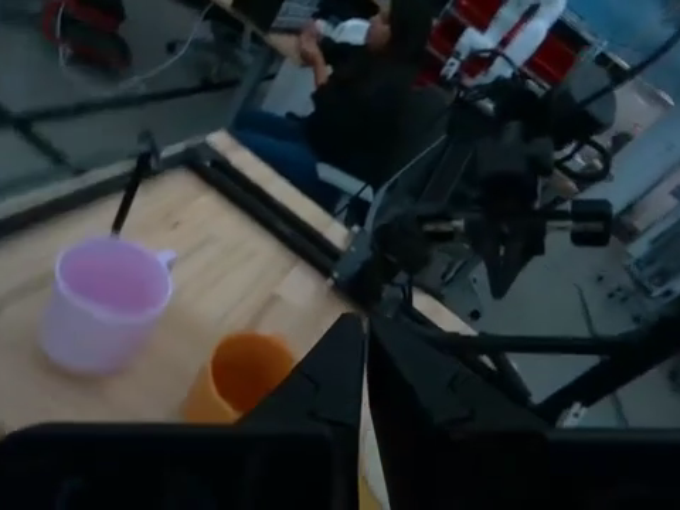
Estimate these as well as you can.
Q: So is point (146, 87) further from the camera than 6 m, would you say?
A: no
Q: Can you tell how far point (645, 108) is from the camera?
A: 4.35 m
Q: I'm wondering how far point (64, 252) is from point (146, 87).
A: 2.68 m
Q: Tell me how far into the scene point (400, 67) sits, measured from the camera.
A: 1.66 m
